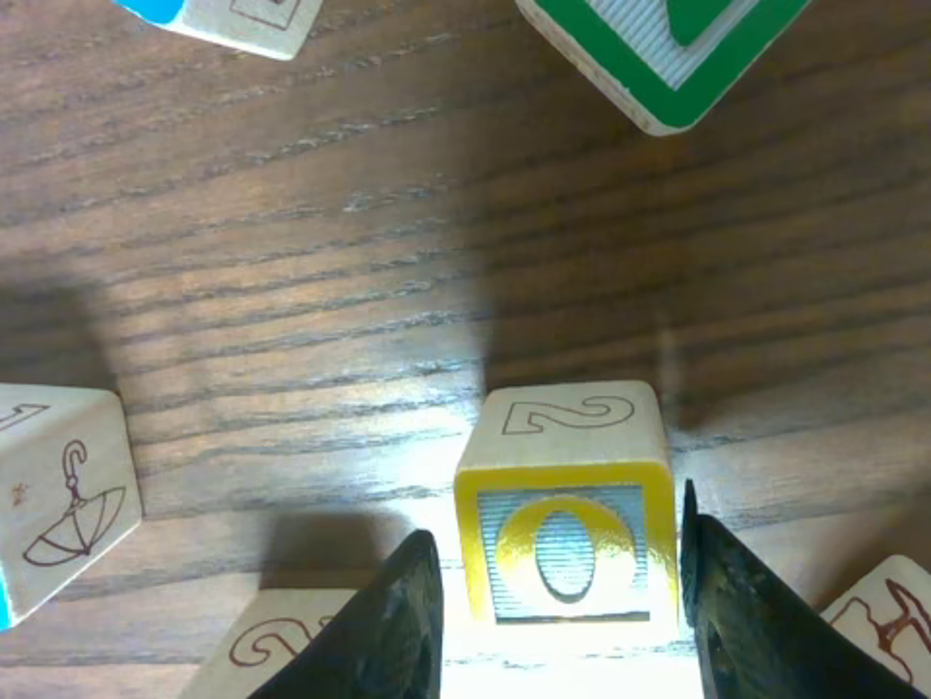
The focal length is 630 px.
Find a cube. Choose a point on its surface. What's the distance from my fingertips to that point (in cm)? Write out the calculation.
Where the fingertips would meet: pixel (546, 578), depth ≈ 9.5 cm
Cube: pixel (565, 488), depth ≈ 8.4 cm
Ahead = object depth − fingertip depth = 8.4 − 9.5 = -1.1 cm
Right of the fingertips ≈ 0.2 cm
Down from the fingertips ≈ -1.6 cm
Distance = √(ahead² + right² + down²) = √((-1.1)² + 0.2² + (-1.6)²) = 2.0 cm
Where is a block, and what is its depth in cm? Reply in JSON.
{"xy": [35, 478], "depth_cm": 10.2}
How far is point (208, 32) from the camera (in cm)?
7.7
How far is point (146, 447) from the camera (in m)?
0.123
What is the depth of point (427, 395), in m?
0.115
